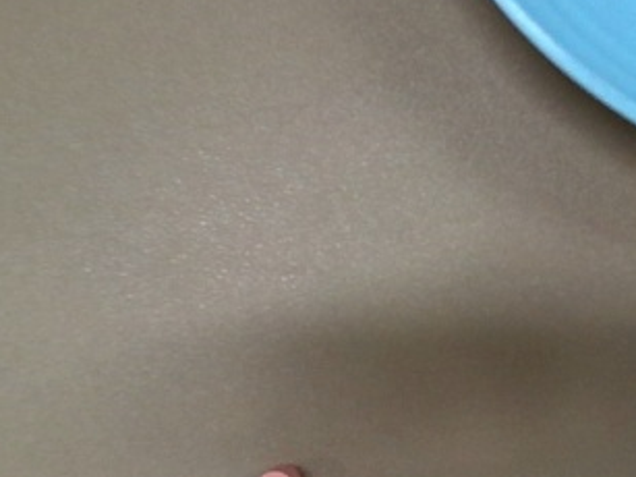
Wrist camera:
In the actual world, the spot at pixel (148, 305) is how far from the spot at pixel (191, 142)? (Unit: inches) -> Roughly 1.4 inches
distance camera the spot at pixel (425, 27)
(Unit: inches) -> Roughly 6.8 inches
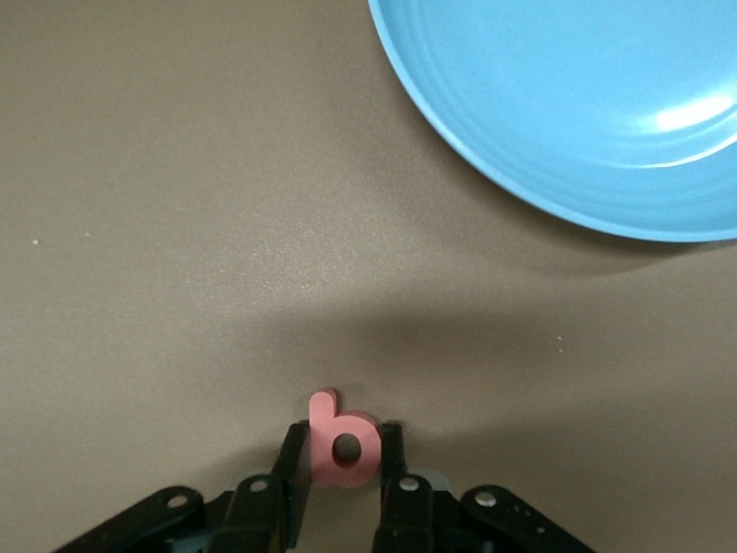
In the actual world, the spot at pixel (136, 327) is how far from the spot at pixel (508, 69)? (Unit: inches) -> Roughly 6.4 inches
distance camera the spot at pixel (606, 272)
(Unit: inches) -> Roughly 6.3 inches
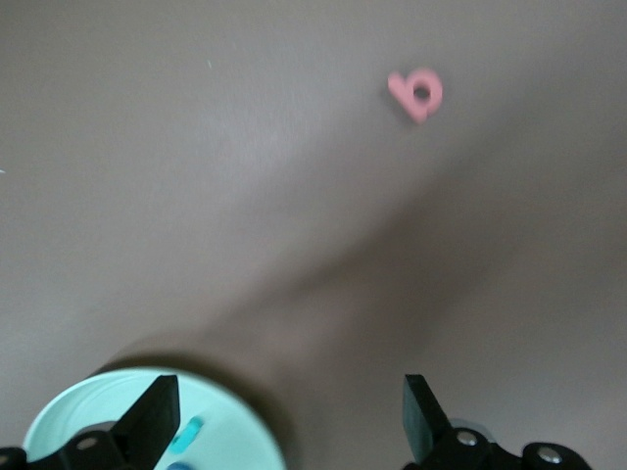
In the actual world, the spot at pixel (221, 331) is how far from the spot at pixel (185, 150)? (Unit: inches) -> Roughly 5.1 inches
distance camera the spot at pixel (224, 208)
(Unit: inches) -> Roughly 10.1 inches
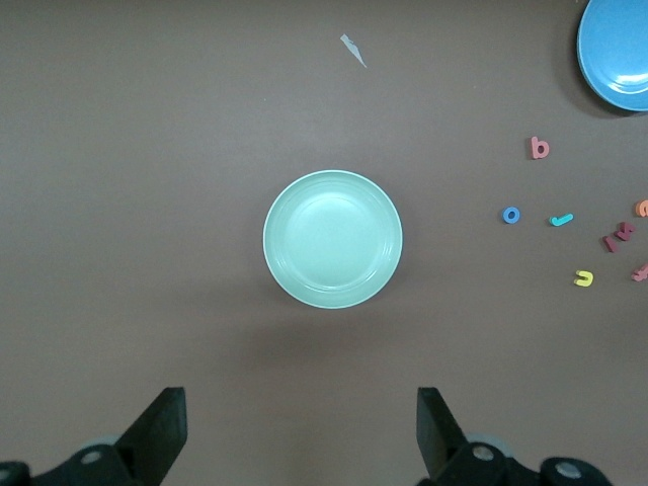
In the actual world, the spot at pixel (432, 154) is how far from the spot at pixel (152, 51)? (Unit: inches) -> Roughly 16.4 inches
distance camera the spot at pixel (611, 252)
(Unit: inches) -> Roughly 23.8 inches
